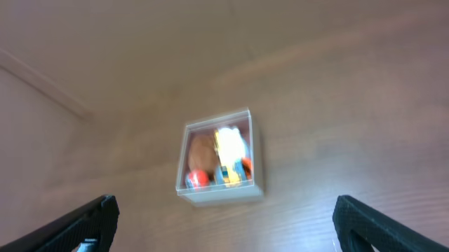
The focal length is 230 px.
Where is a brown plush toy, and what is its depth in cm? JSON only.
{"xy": [203, 158], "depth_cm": 58.7}
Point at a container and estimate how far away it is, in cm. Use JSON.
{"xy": [214, 194], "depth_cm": 54.0}
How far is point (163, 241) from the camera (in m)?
0.577
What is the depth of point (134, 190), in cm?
71.8
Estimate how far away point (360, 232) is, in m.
0.076
